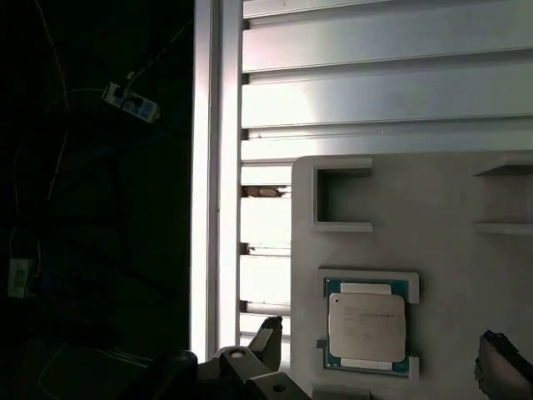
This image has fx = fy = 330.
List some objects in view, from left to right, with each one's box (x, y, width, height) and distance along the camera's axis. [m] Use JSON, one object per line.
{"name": "white power strip", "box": [102, 82, 58, 41], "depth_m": 1.087}
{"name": "gray plastic tray", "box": [291, 153, 242, 247], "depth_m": 0.186}
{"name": "silver CPU processor", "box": [328, 292, 78, 70], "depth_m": 0.190}

